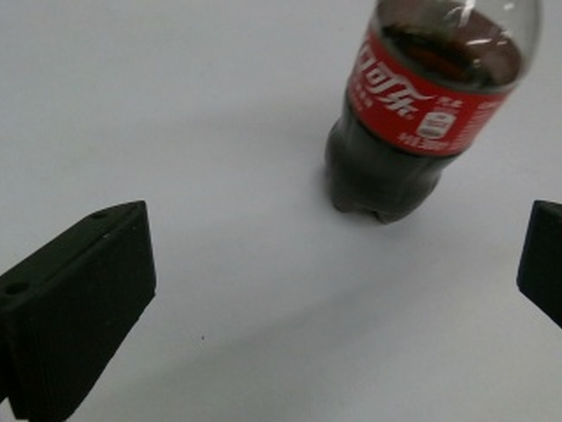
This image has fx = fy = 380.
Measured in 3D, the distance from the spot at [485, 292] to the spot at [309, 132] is 14 cm.
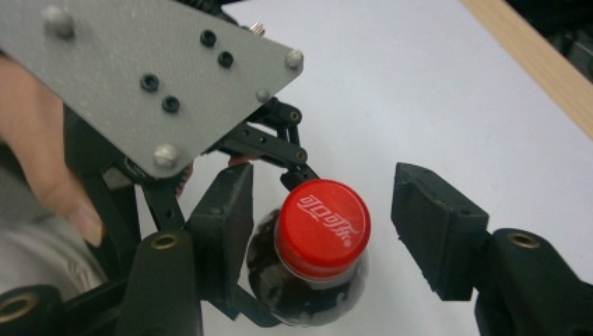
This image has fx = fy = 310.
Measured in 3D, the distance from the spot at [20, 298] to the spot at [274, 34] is 41 cm.
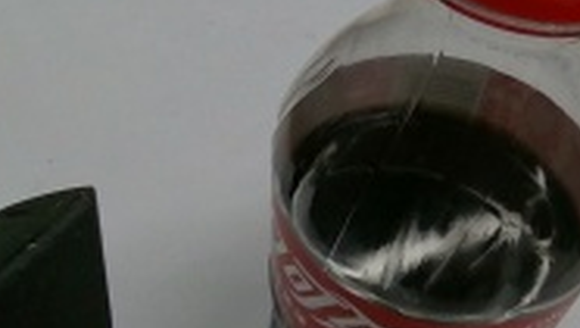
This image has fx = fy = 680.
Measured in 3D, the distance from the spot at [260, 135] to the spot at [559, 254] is 15 cm.
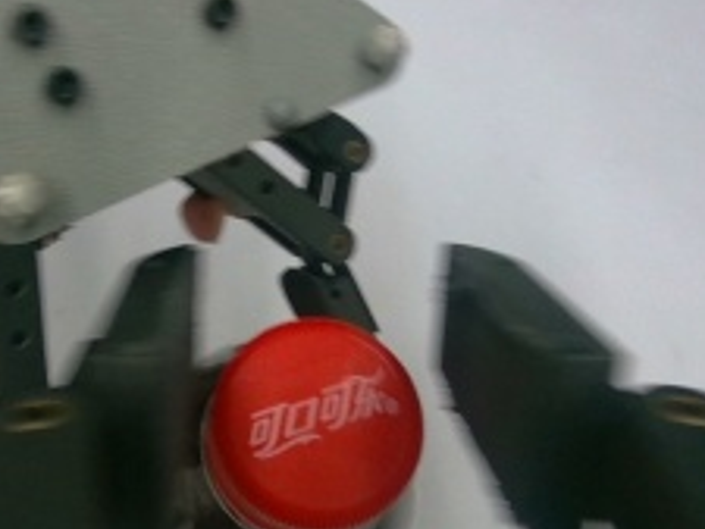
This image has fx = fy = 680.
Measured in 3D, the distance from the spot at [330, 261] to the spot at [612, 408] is 10 cm.
